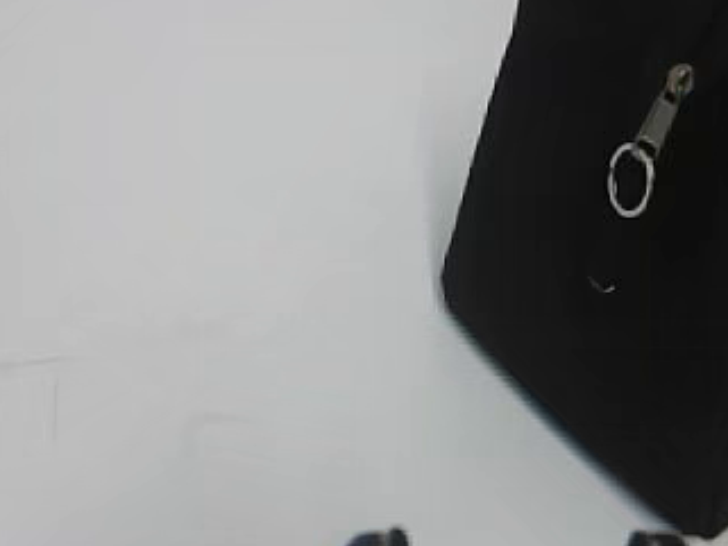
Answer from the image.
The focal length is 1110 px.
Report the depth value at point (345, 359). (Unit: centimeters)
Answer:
45.6 centimeters
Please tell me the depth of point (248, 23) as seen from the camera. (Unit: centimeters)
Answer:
62.5 centimeters
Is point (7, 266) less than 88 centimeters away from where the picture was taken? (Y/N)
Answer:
Y
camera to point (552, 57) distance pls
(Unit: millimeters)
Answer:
337 millimeters
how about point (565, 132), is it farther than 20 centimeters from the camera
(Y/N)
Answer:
Y
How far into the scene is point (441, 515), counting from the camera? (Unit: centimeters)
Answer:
40.3 centimeters
